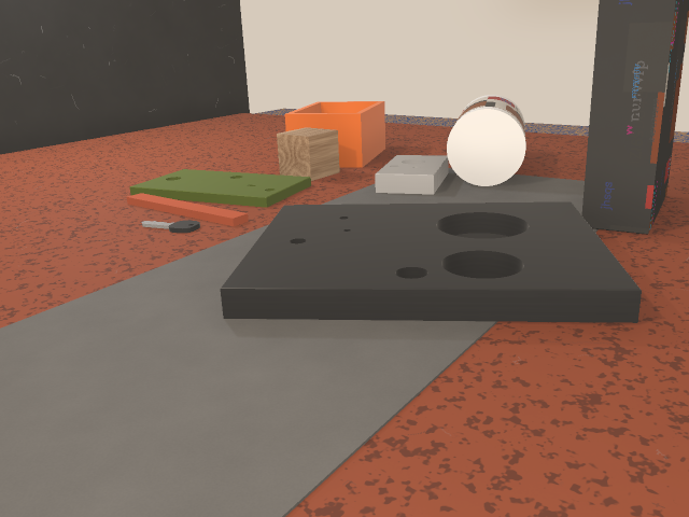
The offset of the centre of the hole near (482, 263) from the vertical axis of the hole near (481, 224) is 7 cm.
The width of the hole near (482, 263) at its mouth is 4 cm.
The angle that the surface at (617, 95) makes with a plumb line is 0 degrees.
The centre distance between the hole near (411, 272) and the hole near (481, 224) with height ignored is 9 cm.
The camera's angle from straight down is 70 degrees.
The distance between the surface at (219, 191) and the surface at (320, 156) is 11 cm.
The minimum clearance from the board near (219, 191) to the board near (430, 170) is 6 cm.
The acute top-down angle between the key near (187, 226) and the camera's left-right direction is 22 degrees.
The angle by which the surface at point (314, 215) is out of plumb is 90 degrees.
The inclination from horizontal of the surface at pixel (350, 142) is 90 degrees.
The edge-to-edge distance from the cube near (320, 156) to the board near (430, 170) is 5 cm.
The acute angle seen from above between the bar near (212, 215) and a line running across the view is 38 degrees.
